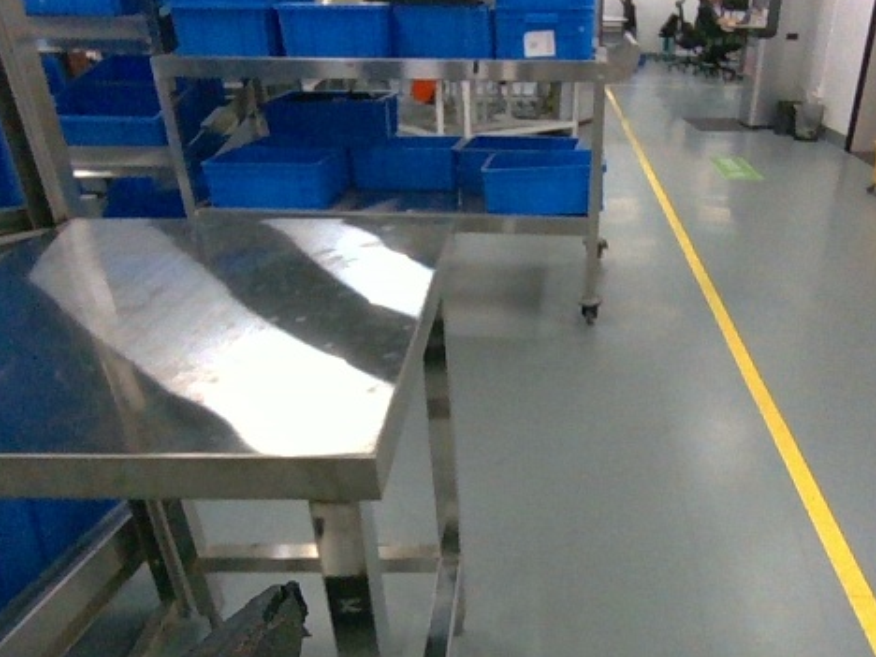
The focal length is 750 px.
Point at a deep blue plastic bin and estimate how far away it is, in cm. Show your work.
Position in the image: (470, 34)
Opposite edges: (393, 31), (490, 33)
Apparent size = sqrt((490 - 393)**2 + (33 - 31)**2) = 97 px
Real size ~ 32.0 cm
Depth = focal length * real size / apparent size = 750 * 32.0 / 97 = 247.4 cm
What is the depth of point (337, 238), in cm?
98.8
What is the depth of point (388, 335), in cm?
70.0
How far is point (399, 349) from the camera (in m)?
0.67
